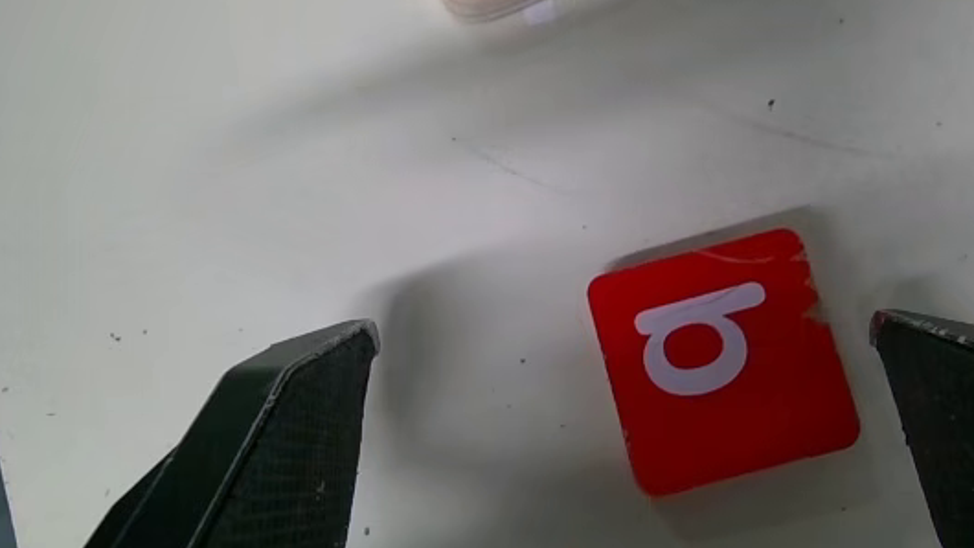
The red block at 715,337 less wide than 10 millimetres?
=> No
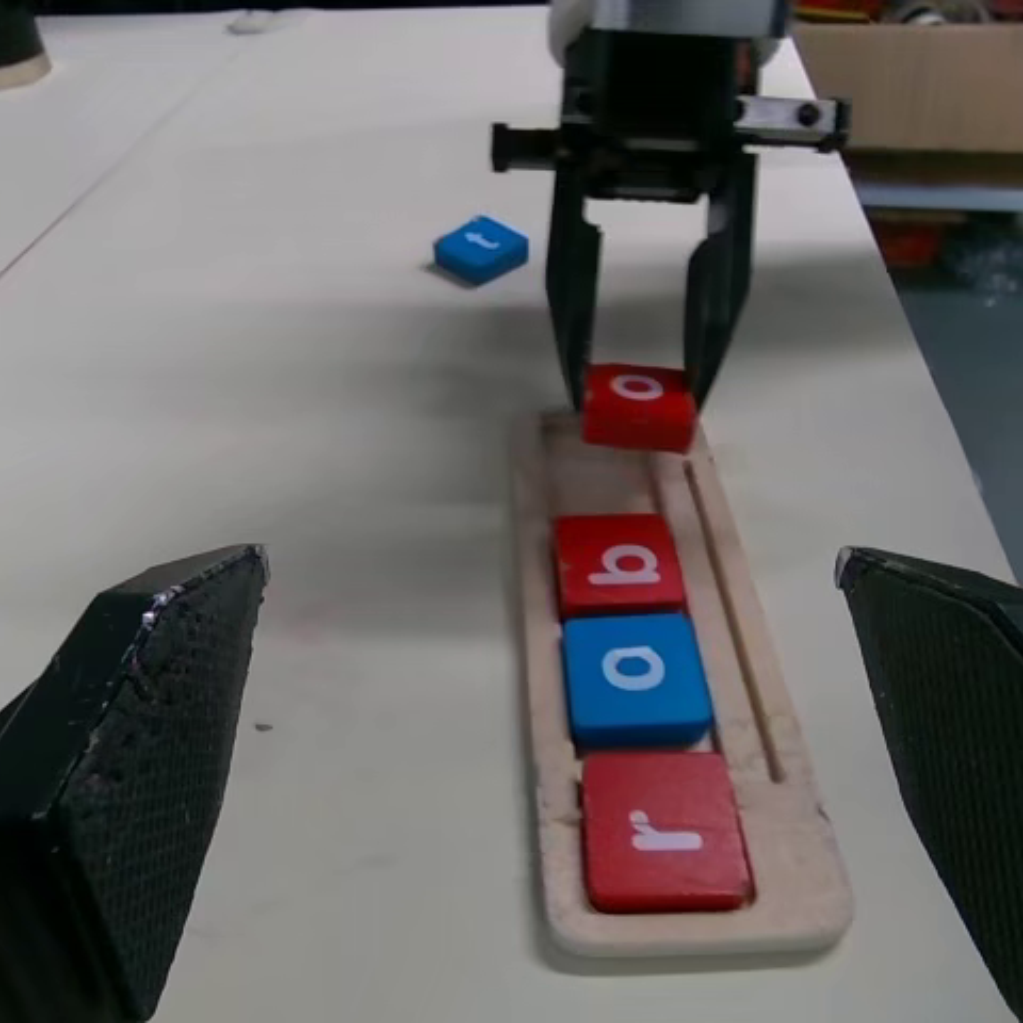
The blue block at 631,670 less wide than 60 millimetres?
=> Yes
